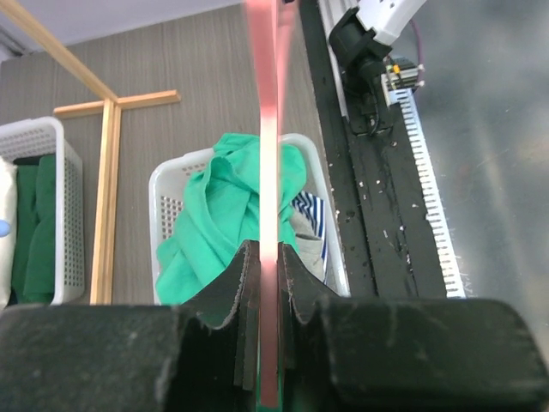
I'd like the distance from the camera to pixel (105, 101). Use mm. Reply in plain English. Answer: 653 millimeters.
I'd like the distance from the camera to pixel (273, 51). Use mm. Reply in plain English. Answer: 107 millimeters.
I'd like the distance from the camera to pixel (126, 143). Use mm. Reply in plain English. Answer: 670 millimeters.
